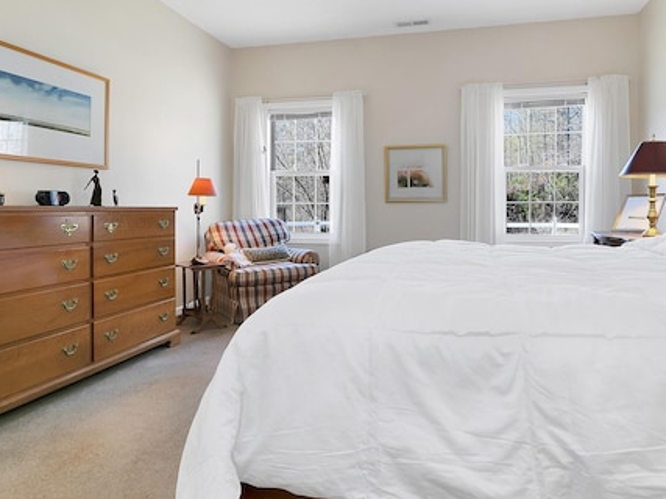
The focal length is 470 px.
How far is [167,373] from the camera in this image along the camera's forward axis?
295 centimetres

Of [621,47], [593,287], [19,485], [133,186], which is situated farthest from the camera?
[621,47]

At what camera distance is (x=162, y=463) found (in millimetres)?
1917

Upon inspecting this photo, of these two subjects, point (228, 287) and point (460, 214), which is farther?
point (460, 214)

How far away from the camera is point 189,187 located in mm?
4656

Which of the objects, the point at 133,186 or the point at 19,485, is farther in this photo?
the point at 133,186

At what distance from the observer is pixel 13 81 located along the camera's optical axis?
8.75ft

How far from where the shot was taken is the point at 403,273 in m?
1.61

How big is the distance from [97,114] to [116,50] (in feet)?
1.95

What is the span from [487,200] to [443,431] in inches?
161

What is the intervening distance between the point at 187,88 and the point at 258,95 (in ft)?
3.16

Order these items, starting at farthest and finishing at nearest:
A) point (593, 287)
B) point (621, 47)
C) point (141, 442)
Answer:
point (621, 47)
point (141, 442)
point (593, 287)

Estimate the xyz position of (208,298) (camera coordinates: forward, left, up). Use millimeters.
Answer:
(4687, 1265, -485)

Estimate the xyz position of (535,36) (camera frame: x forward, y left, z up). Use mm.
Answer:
(4653, -1984, 2106)

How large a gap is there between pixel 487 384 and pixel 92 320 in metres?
2.43

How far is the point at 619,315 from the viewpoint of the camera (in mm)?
1088

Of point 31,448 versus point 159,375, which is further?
point 159,375

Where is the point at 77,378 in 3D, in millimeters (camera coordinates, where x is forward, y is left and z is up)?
(2593, 1441, -718)

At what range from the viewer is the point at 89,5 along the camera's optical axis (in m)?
3.24

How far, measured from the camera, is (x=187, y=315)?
4405 mm

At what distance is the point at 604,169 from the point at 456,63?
175 cm

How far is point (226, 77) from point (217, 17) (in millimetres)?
919

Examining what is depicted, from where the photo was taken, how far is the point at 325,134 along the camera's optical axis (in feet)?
17.4
